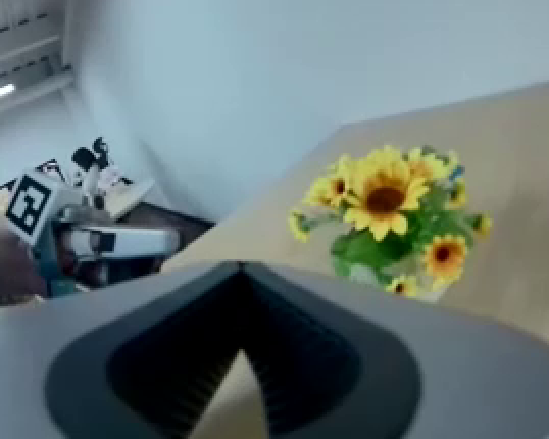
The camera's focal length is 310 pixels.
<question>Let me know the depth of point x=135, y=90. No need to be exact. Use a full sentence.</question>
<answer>The z-distance from the camera to point x=135, y=90 is 226 centimeters.</answer>
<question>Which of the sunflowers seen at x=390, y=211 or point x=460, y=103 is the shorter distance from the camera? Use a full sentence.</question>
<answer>Out of the sunflowers seen at x=390, y=211 and point x=460, y=103, closest to the camera is the sunflowers seen at x=390, y=211.</answer>
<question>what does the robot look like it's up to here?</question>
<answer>approaching the potted flowers</answer>
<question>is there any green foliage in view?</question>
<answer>Yes, there are green leaves on the right side of the view.</answer>
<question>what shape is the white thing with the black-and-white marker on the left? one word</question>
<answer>cube</answer>
